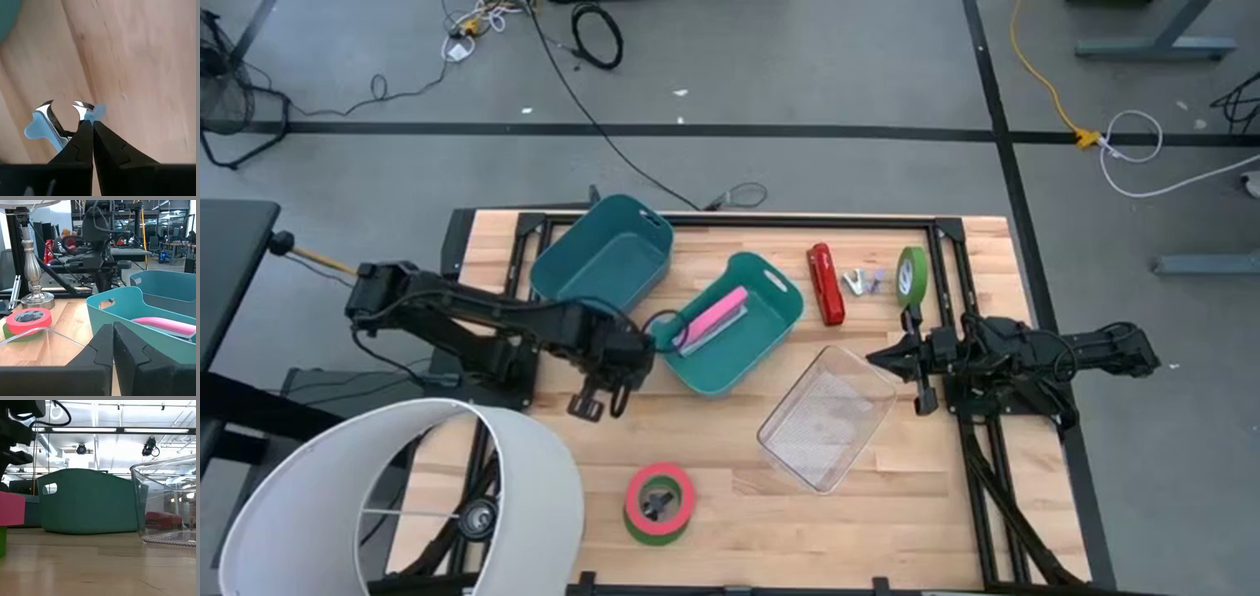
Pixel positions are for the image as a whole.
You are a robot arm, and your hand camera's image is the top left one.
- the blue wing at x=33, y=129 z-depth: 0.129 metres.
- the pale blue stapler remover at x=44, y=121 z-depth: 0.124 metres.
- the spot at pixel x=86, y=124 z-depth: 0.100 metres.
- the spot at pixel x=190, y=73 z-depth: 0.190 metres.
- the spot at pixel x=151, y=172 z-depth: 0.040 metres.
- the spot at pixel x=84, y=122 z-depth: 0.103 metres.
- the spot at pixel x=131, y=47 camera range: 0.179 metres.
